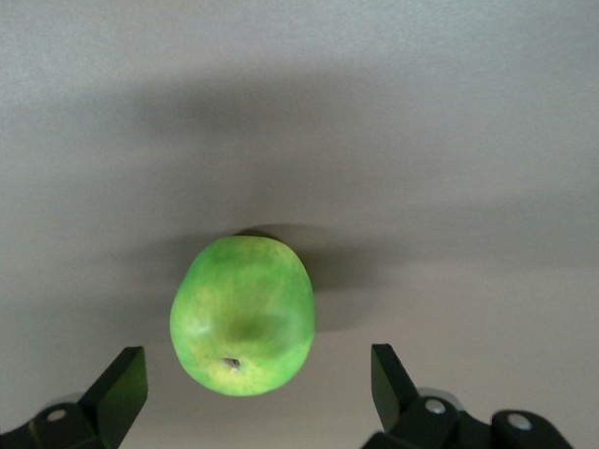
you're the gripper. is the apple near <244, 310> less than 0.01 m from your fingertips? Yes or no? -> No.
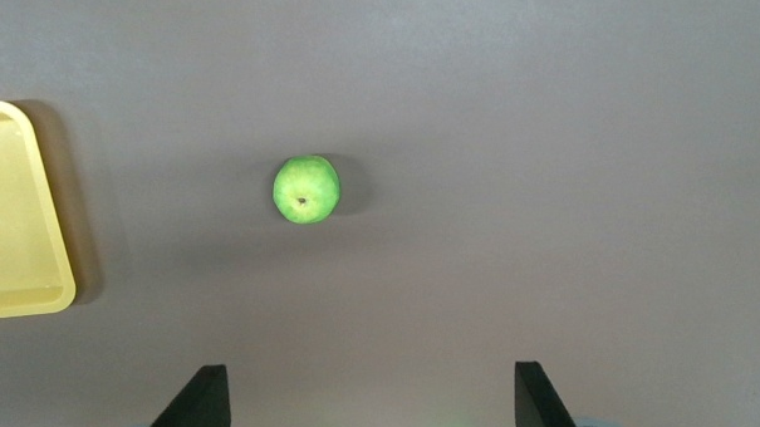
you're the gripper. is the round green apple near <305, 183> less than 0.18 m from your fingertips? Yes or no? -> No.
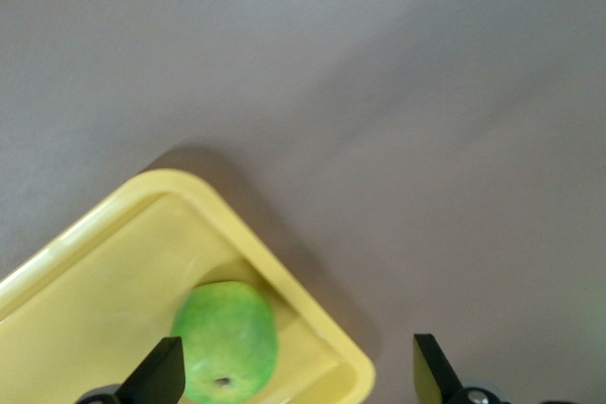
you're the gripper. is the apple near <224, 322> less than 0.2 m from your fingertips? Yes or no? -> Yes.
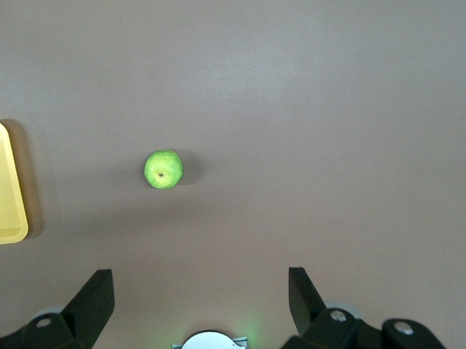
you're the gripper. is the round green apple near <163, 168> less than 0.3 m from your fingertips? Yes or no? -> No.
